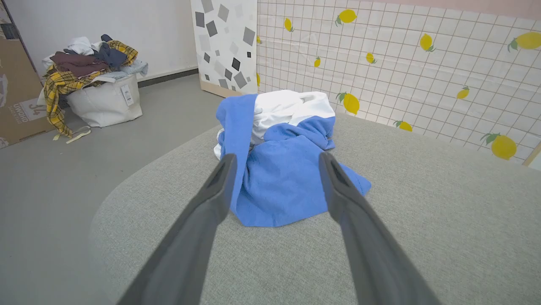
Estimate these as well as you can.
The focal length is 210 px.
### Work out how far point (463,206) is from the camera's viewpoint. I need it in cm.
27.0 cm

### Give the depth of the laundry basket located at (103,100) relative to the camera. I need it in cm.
105.8 cm

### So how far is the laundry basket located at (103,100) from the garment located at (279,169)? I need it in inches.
47.9 in

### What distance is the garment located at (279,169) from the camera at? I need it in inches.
10.3 in

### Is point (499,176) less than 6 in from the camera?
no

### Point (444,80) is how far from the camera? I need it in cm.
76.0 cm

